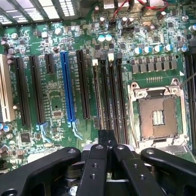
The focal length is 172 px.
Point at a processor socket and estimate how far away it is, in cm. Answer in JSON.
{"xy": [157, 117], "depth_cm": 23.3}
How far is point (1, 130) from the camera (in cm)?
22.5
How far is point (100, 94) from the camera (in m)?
0.230
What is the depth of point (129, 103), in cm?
23.1
